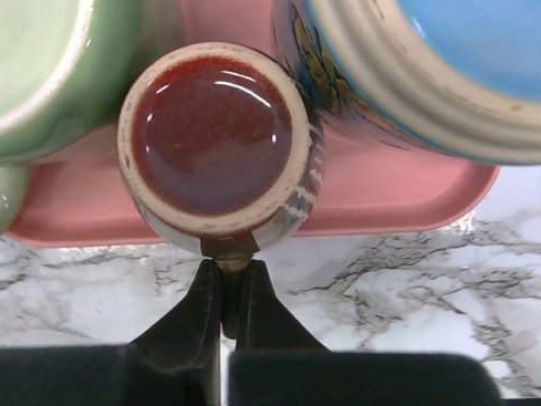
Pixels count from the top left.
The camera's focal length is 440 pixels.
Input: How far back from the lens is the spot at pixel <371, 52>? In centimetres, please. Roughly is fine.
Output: about 7 cm
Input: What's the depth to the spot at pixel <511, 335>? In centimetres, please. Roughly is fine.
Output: about 21 cm
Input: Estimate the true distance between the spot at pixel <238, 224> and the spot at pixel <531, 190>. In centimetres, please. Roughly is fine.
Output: about 16 cm
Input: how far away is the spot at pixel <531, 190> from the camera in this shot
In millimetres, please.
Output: about 196 mm
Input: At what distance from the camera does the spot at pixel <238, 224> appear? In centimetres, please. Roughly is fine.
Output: about 10 cm
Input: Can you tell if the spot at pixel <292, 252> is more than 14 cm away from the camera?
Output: yes
